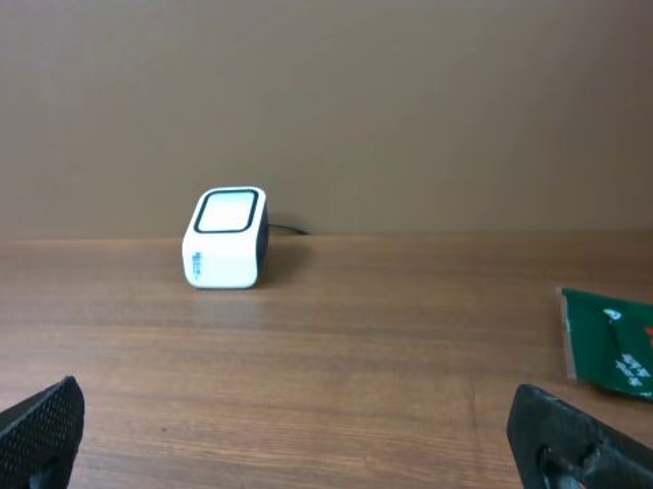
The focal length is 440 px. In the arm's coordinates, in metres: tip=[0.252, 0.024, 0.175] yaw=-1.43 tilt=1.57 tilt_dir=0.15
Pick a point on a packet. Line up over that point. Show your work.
Packet: at (652, 352)
Going straight down, the gripper lands: below the image
Error right in the image ~ 0.266 m
Error up in the image ~ 0.209 m
Image right, in the arm's axes = (cos(yaw), sin(yaw)) = (cos(-1.43), sin(-1.43)) = (0.140, -0.990)
Image up, in the arm's axes = (-sin(yaw), cos(yaw)) = (0.990, 0.140)
Move = error right * image right + error up * image up = 0.266 * (0.140, -0.990) + 0.209 * (0.990, 0.140) = (0.244, -0.234) m
Goal = tip + move = (0.252, 0.024) + (0.244, -0.234) = (0.496, -0.210) m
Length of the move = sqrt(0.244**2 + (-0.234)**2) = 0.338 m
Already lined up (within 0.02 m)? 0.338 >= 0.02, so no
